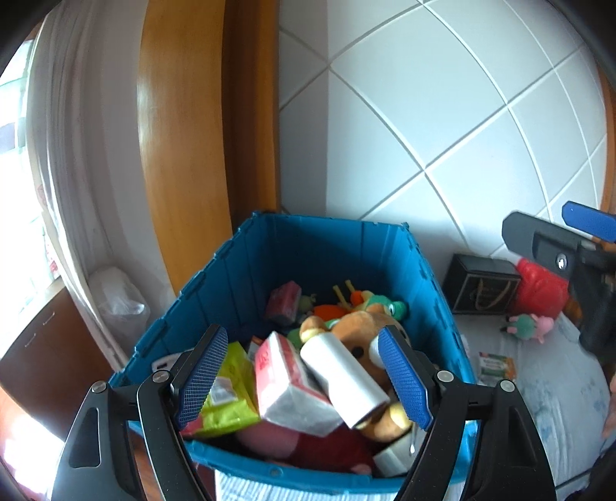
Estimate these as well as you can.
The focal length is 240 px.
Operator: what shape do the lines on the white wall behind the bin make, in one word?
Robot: diamonds
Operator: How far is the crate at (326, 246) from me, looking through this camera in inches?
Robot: 25.1 inches
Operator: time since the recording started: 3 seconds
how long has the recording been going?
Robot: 3 seconds
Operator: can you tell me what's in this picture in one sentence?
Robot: a gripper reaches toward a blue bin filled with a teddy bear, packages and other odds and ends, with a white panelled wall behind it and a curtained window on the left.
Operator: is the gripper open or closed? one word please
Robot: open
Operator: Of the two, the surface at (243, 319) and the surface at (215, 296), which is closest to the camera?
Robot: The surface at (215, 296)
